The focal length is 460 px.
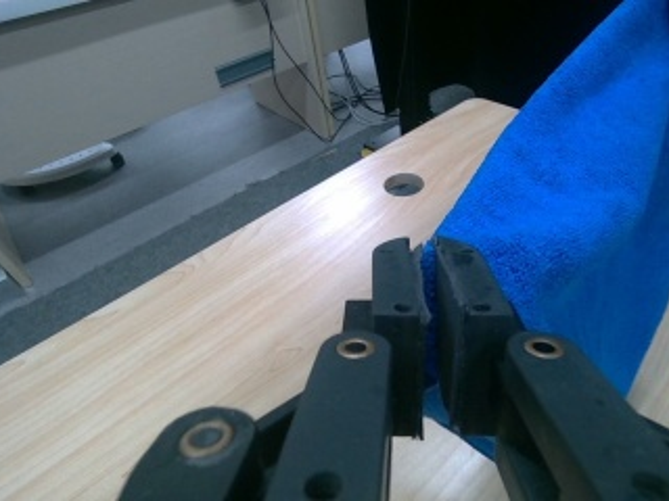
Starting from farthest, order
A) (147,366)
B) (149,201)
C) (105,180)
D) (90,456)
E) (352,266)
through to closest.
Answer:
(105,180) > (149,201) > (352,266) > (147,366) > (90,456)

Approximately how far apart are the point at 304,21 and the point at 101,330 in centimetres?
144.7

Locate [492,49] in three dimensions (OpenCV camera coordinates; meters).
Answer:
(0.544, -0.695, 1.513)

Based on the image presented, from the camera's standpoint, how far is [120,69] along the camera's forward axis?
1337 millimetres

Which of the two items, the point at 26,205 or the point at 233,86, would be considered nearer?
the point at 233,86

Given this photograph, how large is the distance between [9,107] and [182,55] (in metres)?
0.472

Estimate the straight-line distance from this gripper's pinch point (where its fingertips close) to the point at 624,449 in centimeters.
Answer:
6.7

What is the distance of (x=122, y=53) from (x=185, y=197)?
51.5 centimetres

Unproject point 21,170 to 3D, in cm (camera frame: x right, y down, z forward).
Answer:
(-84.7, -21.9, 131.4)

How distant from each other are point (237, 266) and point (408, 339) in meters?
0.427

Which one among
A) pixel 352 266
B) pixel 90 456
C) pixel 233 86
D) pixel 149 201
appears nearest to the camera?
pixel 90 456

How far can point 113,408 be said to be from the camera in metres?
0.385

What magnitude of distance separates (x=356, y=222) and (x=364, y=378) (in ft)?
1.485

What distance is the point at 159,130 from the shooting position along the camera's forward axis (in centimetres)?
211.3

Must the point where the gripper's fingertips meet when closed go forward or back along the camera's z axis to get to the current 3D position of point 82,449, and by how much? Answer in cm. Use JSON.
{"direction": "forward", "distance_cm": 24.9}

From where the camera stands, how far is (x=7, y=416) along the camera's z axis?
395 mm

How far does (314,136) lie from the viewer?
6.182 ft

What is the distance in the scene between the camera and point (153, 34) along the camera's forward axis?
134.2 cm

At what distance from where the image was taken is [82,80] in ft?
4.247

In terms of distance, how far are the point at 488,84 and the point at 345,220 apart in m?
1.352

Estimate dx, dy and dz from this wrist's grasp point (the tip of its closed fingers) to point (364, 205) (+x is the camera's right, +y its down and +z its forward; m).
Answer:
(0.016, -0.060, 0.423)

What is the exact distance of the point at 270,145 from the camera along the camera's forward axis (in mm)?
1882

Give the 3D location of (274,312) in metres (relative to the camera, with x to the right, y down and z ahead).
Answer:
(-0.055, 0.058, 0.434)

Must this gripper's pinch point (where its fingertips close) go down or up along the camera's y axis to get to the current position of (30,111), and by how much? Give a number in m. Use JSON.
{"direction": "up", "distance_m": 0.371}

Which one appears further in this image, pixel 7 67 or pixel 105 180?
pixel 105 180

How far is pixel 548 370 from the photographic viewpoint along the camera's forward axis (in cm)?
6.3
